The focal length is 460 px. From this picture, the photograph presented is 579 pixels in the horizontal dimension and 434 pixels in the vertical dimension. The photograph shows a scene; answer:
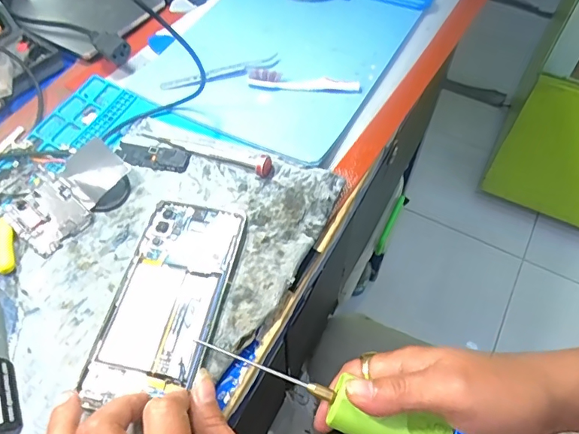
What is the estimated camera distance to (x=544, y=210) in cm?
128.6

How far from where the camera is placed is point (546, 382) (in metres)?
0.27

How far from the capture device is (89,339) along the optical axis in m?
0.32

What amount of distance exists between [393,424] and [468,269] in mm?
1201

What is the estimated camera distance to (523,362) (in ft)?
0.92

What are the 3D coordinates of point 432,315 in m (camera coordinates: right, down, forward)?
(0.462, 0.319, 1.500)

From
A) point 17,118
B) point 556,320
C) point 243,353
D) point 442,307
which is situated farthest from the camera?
point 442,307

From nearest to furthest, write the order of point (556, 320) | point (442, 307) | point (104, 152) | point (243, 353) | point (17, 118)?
point (243, 353) < point (104, 152) < point (17, 118) < point (556, 320) < point (442, 307)

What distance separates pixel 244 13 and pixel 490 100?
4.499 feet

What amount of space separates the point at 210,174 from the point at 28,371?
0.19 meters

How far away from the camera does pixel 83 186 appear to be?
371mm

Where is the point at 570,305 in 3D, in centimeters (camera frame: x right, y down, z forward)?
(73.2, 23.0, 121.0)

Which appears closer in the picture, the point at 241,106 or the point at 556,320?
the point at 241,106

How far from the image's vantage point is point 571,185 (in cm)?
118.6

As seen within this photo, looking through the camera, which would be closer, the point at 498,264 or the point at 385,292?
the point at 498,264

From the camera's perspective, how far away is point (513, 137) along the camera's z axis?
3.760 ft

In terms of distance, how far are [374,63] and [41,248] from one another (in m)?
0.35

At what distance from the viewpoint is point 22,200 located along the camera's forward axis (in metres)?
0.36

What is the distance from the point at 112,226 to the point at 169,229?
0.164ft

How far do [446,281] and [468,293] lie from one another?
75mm

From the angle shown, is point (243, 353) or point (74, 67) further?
point (74, 67)

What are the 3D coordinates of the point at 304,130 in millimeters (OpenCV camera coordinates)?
(15, -87, 466)

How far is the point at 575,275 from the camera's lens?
123.3cm
